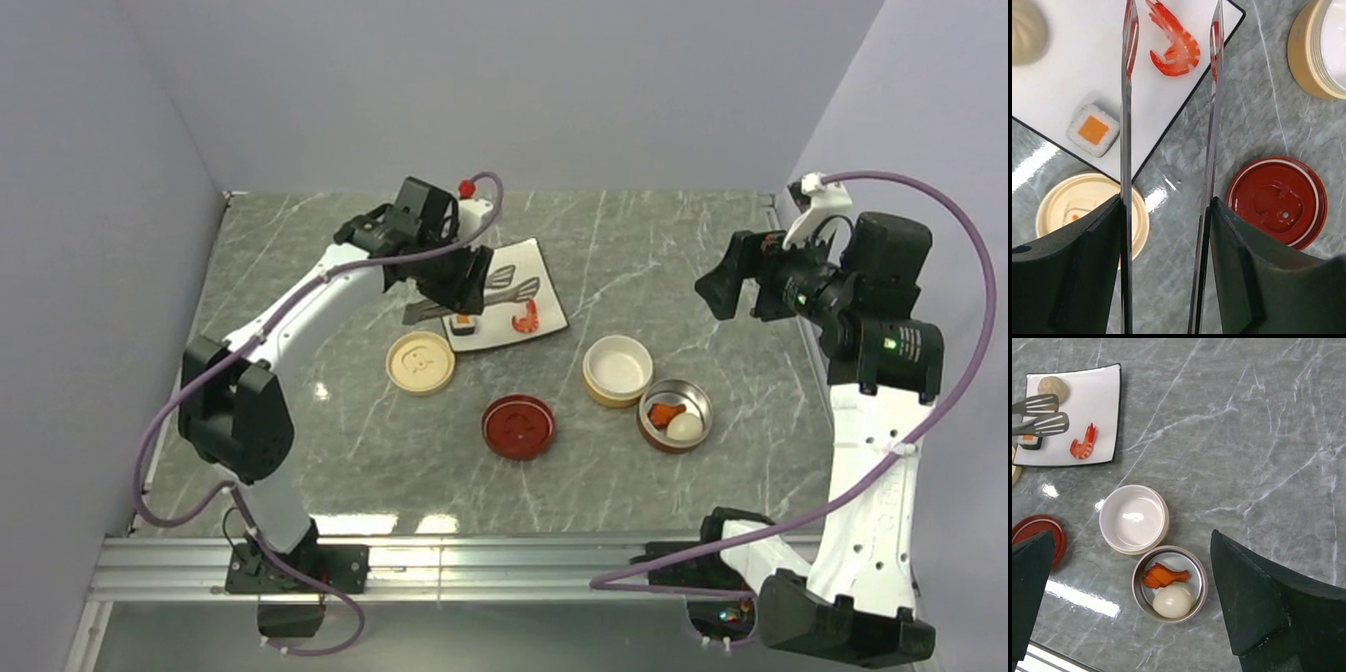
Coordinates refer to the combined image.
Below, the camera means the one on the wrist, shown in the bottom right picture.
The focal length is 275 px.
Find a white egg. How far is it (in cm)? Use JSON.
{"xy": [1172, 601], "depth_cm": 41.0}
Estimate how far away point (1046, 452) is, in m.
0.552
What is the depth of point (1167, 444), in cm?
51.8
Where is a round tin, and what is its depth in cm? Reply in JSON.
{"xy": [1196, 574], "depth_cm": 44.5}
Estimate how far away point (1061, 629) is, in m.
0.483
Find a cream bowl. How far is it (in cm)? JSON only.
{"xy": [1134, 518], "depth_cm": 48.4}
